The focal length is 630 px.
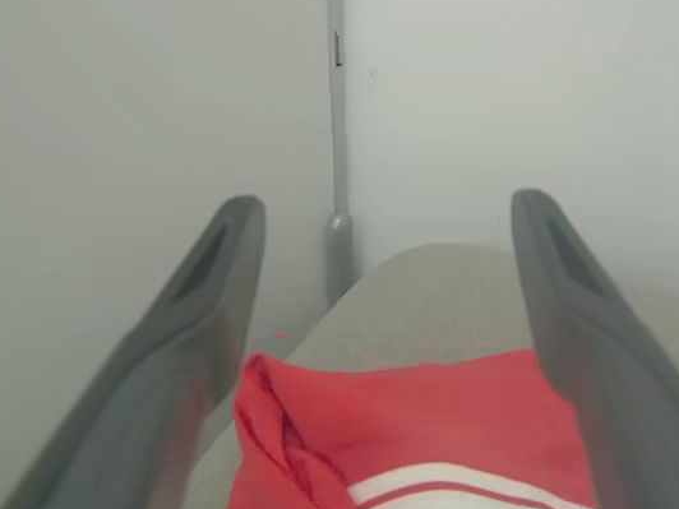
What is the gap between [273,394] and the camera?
339mm

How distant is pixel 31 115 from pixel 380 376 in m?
0.291

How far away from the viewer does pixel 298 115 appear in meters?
0.679

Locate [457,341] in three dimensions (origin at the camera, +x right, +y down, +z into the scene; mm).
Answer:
(83, 61, 446)

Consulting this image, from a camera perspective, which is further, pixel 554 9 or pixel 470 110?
pixel 470 110

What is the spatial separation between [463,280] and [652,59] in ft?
0.903

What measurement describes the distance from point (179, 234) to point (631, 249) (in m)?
0.455

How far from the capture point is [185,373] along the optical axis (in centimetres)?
8.0

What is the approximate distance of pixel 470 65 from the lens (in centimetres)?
63.8

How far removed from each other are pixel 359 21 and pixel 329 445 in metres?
0.510

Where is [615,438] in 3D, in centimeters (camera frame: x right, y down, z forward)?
(2.9, 2.0, 6.6)

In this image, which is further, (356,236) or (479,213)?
(356,236)

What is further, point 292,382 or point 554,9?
point 554,9

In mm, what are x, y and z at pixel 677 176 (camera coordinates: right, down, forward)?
(329, -74, 574)

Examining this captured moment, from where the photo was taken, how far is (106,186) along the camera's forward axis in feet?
1.660

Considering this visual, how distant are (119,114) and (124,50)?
4.9 centimetres

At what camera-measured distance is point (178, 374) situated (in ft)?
0.258

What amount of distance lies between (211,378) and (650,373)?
0.177ft

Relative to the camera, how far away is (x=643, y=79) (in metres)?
0.548

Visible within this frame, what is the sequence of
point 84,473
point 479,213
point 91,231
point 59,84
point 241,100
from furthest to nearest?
point 479,213 > point 241,100 > point 91,231 > point 59,84 > point 84,473

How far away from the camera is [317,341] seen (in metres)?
0.485

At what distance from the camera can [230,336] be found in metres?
0.090

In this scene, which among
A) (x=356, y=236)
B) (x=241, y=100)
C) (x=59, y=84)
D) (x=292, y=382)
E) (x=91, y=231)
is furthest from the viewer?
(x=356, y=236)
